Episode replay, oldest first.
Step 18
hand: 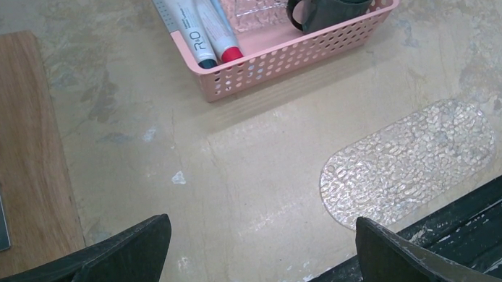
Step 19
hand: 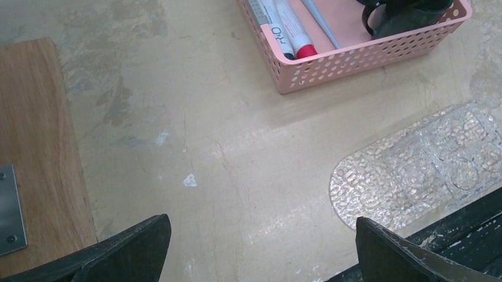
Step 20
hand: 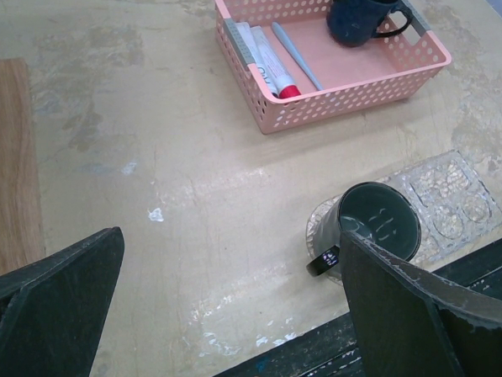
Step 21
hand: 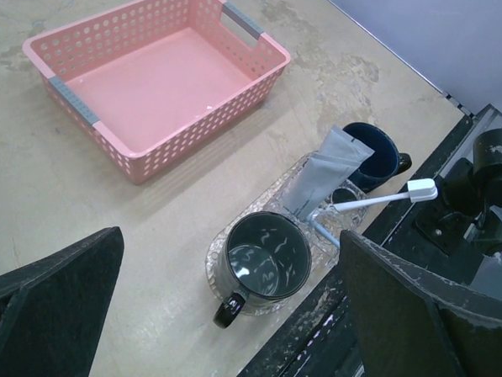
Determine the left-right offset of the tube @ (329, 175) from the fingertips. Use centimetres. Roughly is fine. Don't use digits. Right: nine centimetres
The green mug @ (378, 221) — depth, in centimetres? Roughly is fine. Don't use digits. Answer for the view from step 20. Forty-one centimetres
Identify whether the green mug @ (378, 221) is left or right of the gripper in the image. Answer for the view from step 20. Right
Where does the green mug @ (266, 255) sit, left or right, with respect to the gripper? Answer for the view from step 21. Right
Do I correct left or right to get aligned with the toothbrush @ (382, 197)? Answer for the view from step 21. Right
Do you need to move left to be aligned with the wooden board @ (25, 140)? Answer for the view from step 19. Yes
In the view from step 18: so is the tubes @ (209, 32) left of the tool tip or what Yes
